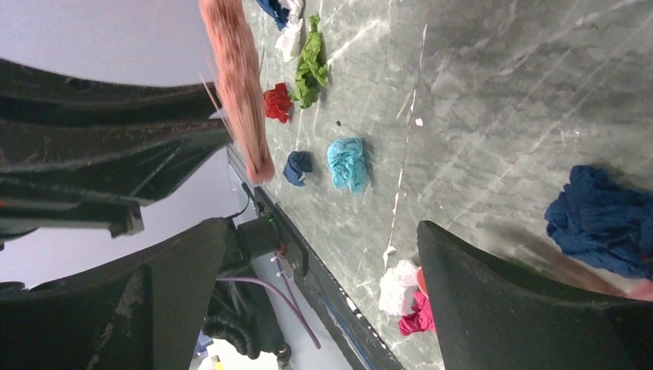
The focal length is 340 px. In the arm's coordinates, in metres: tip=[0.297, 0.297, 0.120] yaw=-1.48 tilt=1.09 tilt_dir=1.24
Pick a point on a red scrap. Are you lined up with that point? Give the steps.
Red scrap: at (275, 96)
Where the gripper would land if lowered vertically: (482, 170)
Offset right in the picture ≈ -0.267 m
Offset up in the picture ≈ -0.012 m, after correcting for the viewing angle (in raw pixels, the point is above the landing spot)
Picture right, in the arm's axes = (cos(yaw), sin(yaw)) = (cos(-1.48), sin(-1.48)) = (0.091, -0.996)
Picture up, in the arm's axes = (-sin(yaw), cos(yaw)) = (0.996, 0.091)
Move = offset right × picture right + offset up × picture up = -0.267 × (0.091, -0.996) + (-0.012) × (0.996, 0.091) = (-0.036, 0.265) m
New position = tip + move = (0.297, 0.297) + (-0.036, 0.265) = (0.261, 0.562) m
Distance to move = √((-0.036)² + 0.265²) = 0.267 m
Lined up (within 0.02 m)? 0.267 ≥ 0.02, so no
